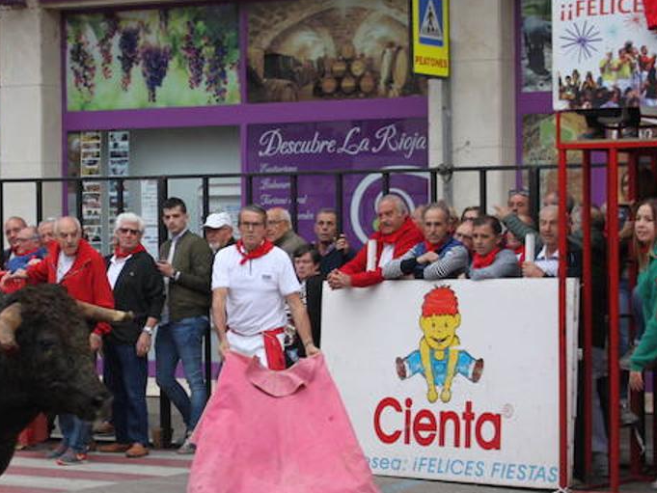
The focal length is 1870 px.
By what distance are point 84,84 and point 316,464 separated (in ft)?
31.2

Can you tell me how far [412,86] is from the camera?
1858 cm

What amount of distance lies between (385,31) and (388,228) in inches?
220

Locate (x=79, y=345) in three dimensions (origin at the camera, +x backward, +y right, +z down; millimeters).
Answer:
(-8091, -1085, 433)

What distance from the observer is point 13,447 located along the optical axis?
27.9 ft

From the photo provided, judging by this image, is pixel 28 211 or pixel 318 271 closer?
pixel 318 271

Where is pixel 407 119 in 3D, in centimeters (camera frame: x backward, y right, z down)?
(-1856, 78, -126)

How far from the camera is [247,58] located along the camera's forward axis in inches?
771

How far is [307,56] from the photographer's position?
63.1ft

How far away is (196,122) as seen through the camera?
65.2 feet

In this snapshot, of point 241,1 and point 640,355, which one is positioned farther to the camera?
point 241,1

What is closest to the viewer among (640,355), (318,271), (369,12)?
(640,355)

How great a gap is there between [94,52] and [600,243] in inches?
358

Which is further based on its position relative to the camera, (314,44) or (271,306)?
(314,44)

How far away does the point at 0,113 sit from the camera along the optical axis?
824 inches

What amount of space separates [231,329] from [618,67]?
10.9 feet

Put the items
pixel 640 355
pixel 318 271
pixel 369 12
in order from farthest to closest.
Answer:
pixel 369 12
pixel 318 271
pixel 640 355

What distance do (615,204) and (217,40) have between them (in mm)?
8403

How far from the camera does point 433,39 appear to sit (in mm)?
17640

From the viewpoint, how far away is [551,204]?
13.3 metres

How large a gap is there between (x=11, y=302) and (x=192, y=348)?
6583mm

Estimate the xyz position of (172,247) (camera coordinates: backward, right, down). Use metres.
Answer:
(-14.87, -1.25, 0.01)

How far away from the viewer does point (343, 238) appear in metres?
14.4
